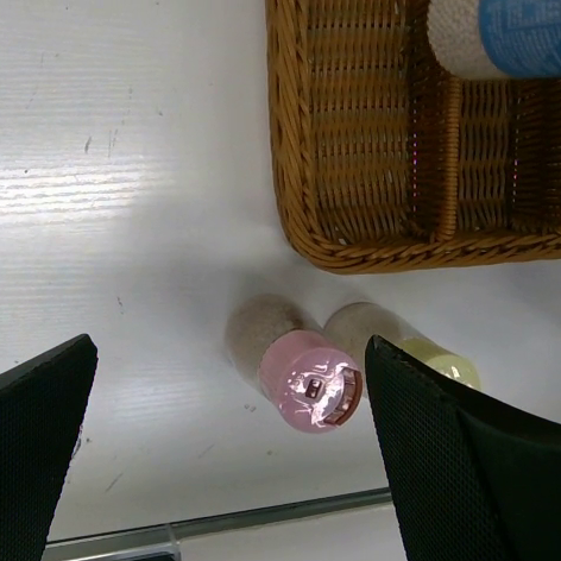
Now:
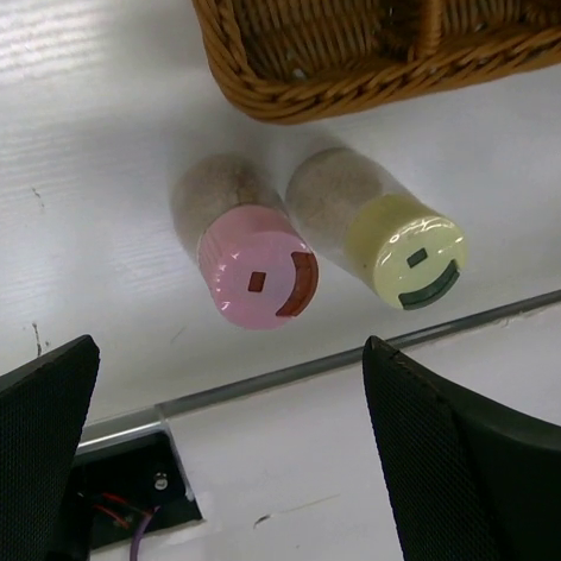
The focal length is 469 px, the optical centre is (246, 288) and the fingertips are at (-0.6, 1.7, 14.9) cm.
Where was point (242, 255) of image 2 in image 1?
[305, 364]
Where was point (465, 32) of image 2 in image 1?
[468, 230]
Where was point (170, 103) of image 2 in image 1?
[242, 248]
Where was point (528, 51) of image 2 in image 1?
[517, 248]
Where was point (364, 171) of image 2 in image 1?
[389, 321]
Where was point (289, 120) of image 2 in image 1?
[341, 271]
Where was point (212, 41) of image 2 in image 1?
[295, 207]
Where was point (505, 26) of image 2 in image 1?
[498, 230]
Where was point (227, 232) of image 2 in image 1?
[290, 346]
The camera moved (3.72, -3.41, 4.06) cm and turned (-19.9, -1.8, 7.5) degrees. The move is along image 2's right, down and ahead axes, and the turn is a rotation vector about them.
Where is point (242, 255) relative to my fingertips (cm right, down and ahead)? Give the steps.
Same point in image 1: (305, 364)
Lens distortion: small
With the camera's turn undone = (305, 364) rotated by (19.9, 1.8, -7.5) degrees = (319, 190)
Parallax in x = 319 - 242 = 77 px
Pixels from centre = 319 - 246 = 73 px
Depth = (focal length × move right - pixels from centre × move ahead) / parallax = (469 × 3.72 - 73 × 4.06) / 77 = (1744.68 - 296.38) / 77 = 1448.3 / 77 = 18.8 cm
Right of the camera = (x - centre x) × depth / focal length = (242 - 246) × 18.8 / 469 = -0.2 cm
Down from the camera = (y - centre y) × depth / focal length = (255 - 288) × 18.8 / 469 = -1.3 cm
From the fingertips = (right, down, depth) - fingertips = (-0.2, -1.3, 18.8) - (-0.6, 1.7, 14.9) = (0.4, -3.0, 3.9) cm
Between the fingers? no
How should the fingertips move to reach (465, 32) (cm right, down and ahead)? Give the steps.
Same point in image 1: (468, 230)
Lens distortion: small
With the camera's turn undone = (468, 230) rotated by (19.9, 1.8, -7.5) degrees = (494, 12)
Parallax in x = 494 - 465 = 29 px
Pixels from centre = 494 - 246 = 248 px
Depth = (focal length × move right - pixels from centre × move ahead) / parallax = (469 × 3.72 - 248 × 4.06) / 29 = (1744.68 - 1006.88) / 29 = 737.8 / 29 = 25.4 cm
Right of the camera ≈ 12.1 cm
Down from the camera ≈ -14.1 cm
From the fingertips = (right, down, depth) - fingertips = (12.1, -14.1, 25.4) - (-0.6, 1.7, 14.9) = (12.7, -15.8, 10.5) cm
Between the fingers? no
